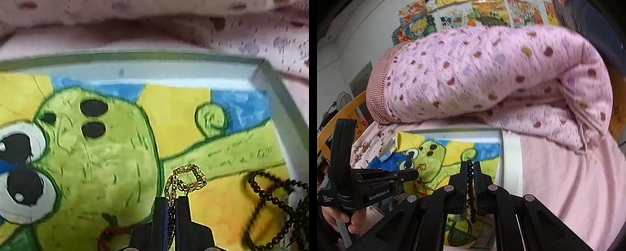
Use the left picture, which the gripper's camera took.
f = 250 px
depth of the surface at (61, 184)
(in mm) 172 mm
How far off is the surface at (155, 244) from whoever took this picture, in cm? 8.3 cm
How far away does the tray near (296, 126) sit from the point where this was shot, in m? 0.214 m
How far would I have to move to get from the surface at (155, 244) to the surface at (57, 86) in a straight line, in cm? 17.5 cm
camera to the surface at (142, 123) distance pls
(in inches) 8.4 in
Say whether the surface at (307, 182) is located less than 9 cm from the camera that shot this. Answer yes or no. no
